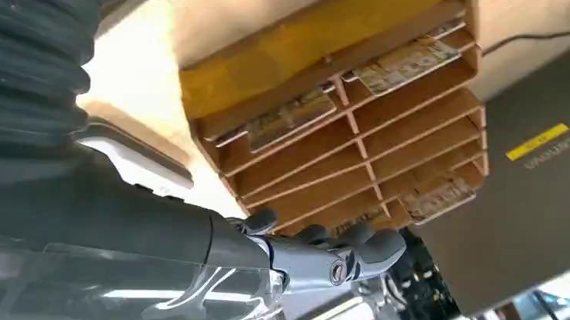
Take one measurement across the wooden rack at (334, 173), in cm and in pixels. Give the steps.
Real span ≈ 20.1 cm
Edge pixels: (240, 203), (466, 88)
Span in pixels = √((466 − 240)² + (203 − 88)²) = 254 px
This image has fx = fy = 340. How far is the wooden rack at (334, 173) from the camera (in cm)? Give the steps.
Depth = focal length × real span / span in pixels = 340 × 20.1 / 254 = 26.9 cm
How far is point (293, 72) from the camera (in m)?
0.242
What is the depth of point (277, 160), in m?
0.265
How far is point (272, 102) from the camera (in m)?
0.229
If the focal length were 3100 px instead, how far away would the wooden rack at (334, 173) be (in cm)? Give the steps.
Depth = focal length × real span / span in pixels = 3100 × 20.1 / 254 = 245.3 cm
